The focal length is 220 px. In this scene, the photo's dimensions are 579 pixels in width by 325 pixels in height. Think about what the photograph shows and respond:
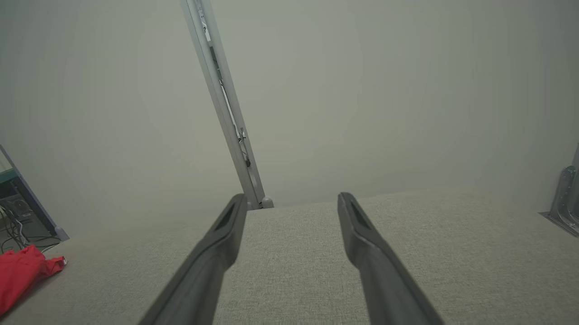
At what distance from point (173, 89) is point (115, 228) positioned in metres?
0.681

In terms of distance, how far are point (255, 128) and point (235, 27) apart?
285mm

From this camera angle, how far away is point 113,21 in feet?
2.005

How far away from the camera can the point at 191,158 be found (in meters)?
0.757

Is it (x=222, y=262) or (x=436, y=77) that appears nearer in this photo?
(x=222, y=262)

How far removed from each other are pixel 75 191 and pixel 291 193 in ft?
2.887

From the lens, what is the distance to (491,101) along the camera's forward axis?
0.586 m

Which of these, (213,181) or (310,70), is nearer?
(310,70)

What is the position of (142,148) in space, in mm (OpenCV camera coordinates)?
(-505, -46, 764)

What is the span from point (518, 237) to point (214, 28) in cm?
75.8

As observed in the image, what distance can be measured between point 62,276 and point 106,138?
20.80 inches

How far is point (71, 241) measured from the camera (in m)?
0.535

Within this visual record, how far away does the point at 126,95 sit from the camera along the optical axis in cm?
69.6

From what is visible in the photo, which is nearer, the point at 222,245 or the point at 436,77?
the point at 222,245

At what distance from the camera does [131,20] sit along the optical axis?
0.607 meters

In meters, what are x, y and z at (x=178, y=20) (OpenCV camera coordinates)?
(-0.299, -0.388, 0.598)

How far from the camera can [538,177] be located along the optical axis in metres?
0.641

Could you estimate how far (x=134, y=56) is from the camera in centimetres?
64.7

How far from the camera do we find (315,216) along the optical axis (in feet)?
1.350

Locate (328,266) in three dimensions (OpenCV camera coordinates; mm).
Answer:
(51, 135, 285)

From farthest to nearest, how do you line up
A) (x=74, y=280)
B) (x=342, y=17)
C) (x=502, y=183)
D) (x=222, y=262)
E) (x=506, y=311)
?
(x=502, y=183) > (x=342, y=17) > (x=74, y=280) > (x=506, y=311) > (x=222, y=262)

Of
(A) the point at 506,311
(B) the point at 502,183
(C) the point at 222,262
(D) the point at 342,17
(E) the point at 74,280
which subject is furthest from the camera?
(B) the point at 502,183

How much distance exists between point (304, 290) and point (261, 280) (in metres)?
0.059
